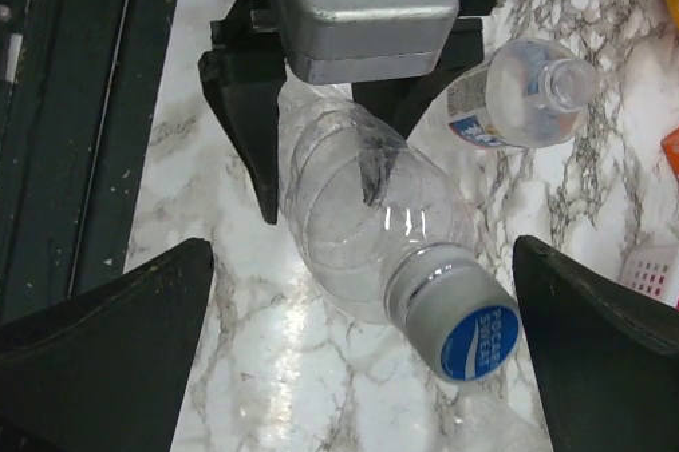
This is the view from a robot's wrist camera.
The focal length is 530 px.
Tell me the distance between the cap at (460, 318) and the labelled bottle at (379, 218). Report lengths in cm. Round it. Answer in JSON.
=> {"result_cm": 5}
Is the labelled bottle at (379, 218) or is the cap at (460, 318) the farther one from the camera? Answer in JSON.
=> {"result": "labelled bottle"}
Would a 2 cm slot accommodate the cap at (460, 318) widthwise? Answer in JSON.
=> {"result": false}
